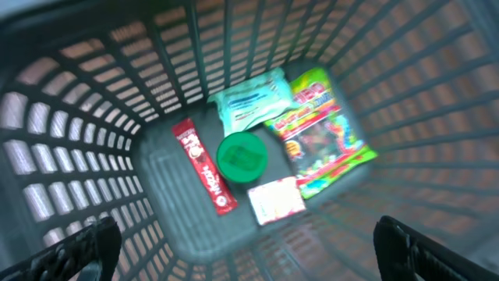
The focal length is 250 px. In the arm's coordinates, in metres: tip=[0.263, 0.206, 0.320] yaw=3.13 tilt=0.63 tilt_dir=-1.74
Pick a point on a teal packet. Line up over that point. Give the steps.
Teal packet: pixel (253, 101)
Spot straight below the gripper: (226, 195)
Offset right in the image: about 0.038 m
Offset up in the image: about 0.142 m
Image right, in the arm's axes = (cos(yaw), sin(yaw)) = (cos(3.13), sin(3.13)) = (-1.000, 0.012)
Image up, in the arm's axes = (-sin(yaw), cos(yaw)) = (-0.012, -1.000)
Move = offset right * image right + offset up * image up = 0.038 * (-1.000, 0.012) + 0.142 * (-0.012, -1.000) = (-0.040, -0.142) m
Target = tip + move = (0.263, 0.206) + (-0.040, -0.142) = (0.223, 0.064) m
Distance to move = sqrt((-0.040)^2 + (-0.142)^2) = 0.148 m
Lined up already (within 0.02 m)? 0.148 >= 0.02, so no
